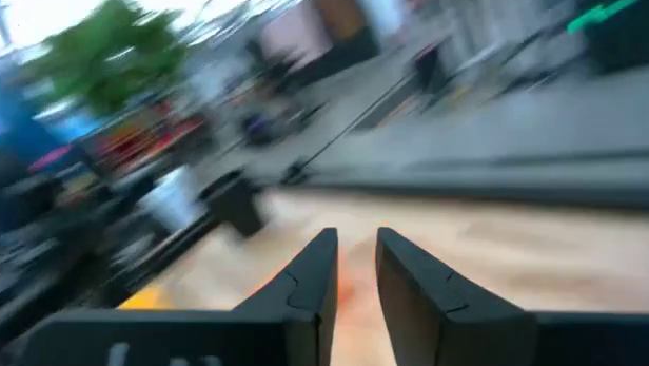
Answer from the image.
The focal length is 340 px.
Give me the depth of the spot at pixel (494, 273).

Approximately 26.6 cm

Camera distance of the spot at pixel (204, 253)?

Approximately 63.5 cm

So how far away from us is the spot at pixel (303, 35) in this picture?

Approximately 372.9 cm

